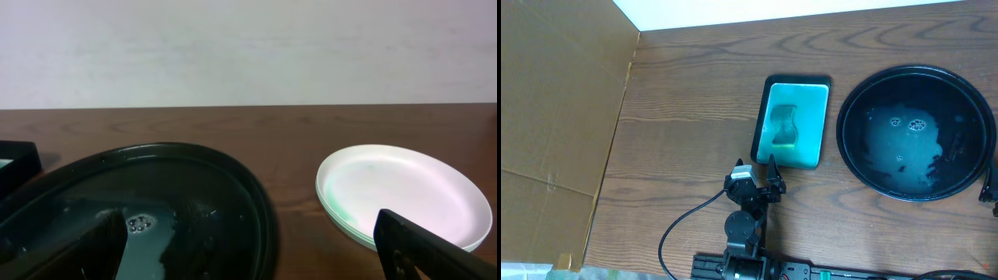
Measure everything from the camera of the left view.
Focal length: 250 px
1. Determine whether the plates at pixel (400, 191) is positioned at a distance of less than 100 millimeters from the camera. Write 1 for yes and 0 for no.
0
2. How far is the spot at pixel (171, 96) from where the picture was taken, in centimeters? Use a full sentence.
The spot at pixel (171, 96) is at a depth of 60.7 centimeters.
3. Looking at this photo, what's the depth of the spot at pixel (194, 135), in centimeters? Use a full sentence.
In camera coordinates, the spot at pixel (194, 135) has a depth of 49.6 centimeters.
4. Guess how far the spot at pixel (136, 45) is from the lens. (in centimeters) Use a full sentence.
The spot at pixel (136, 45) has a depth from the camera of 54.8 centimeters.
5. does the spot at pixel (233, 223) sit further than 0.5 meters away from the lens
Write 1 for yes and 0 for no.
0
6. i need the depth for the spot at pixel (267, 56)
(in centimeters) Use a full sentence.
Looking through the camera, the spot at pixel (267, 56) is about 54.9 centimeters away.
